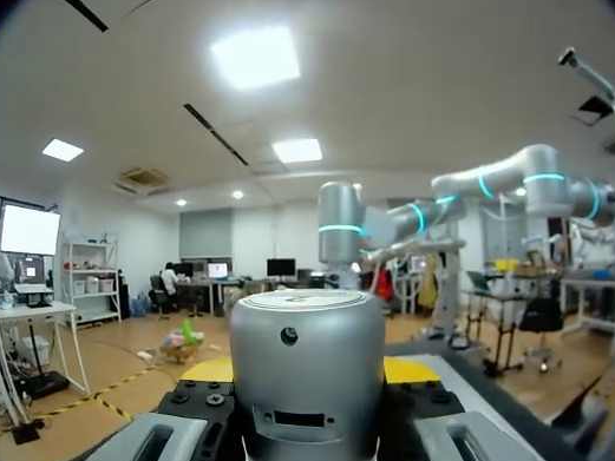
> Range to the spot at pixel (503, 258)?
3.8 m
> If you stretched a string from the spot at pixel (139, 337) straight to the spot at pixel (261, 436), how long would it be?
3.9 m
> How far is the spot at pixel (429, 237) from where the picture was taken?
2.0 m
> I need to know: is the spot at pixel (129, 287) nearer the camera than the spot at pixel (261, 436) is? Write 1 for yes and 0 for no.
0
> Which lies at the greater depth: the spot at pixel (118, 132) or the spot at pixel (224, 182)?
the spot at pixel (224, 182)
> what is distance of the spot at pixel (139, 337) to the camera
2.8 m
> How far apart are the spot at pixel (503, 258) and the spot at pixel (429, 237) in real space, point to point?
3.4 m
